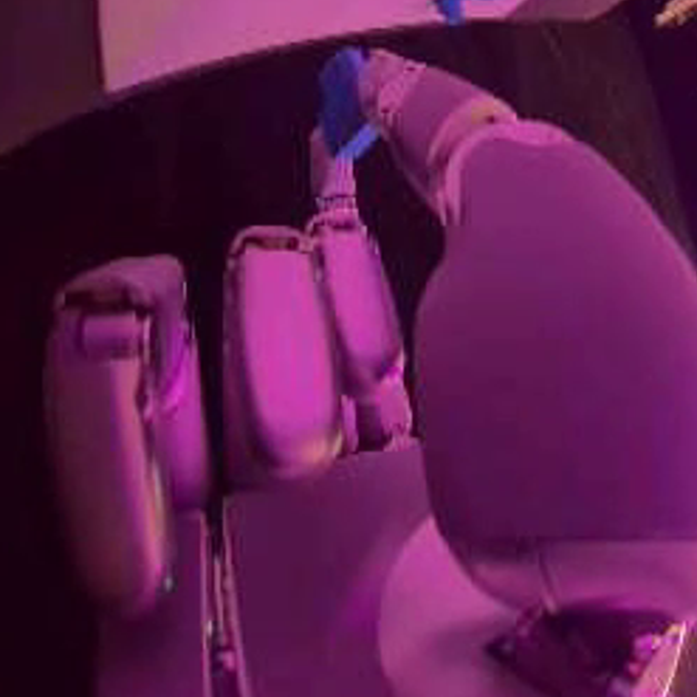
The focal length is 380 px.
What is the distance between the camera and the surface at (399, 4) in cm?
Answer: About 21.6 cm.
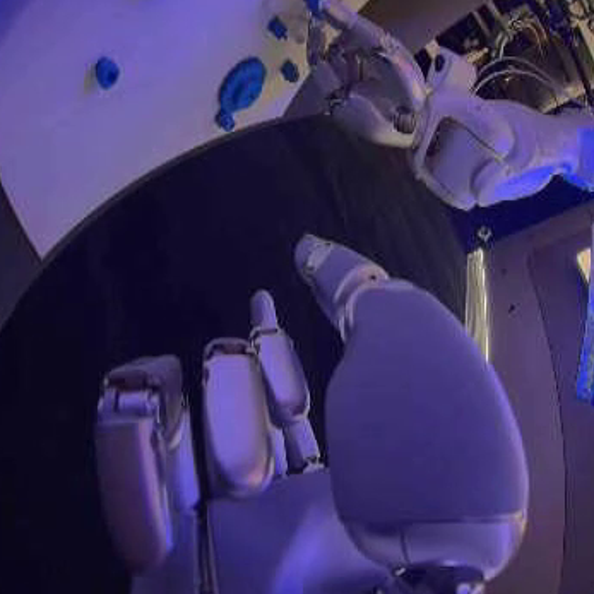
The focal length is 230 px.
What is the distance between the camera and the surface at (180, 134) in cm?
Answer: About 22.7 cm.
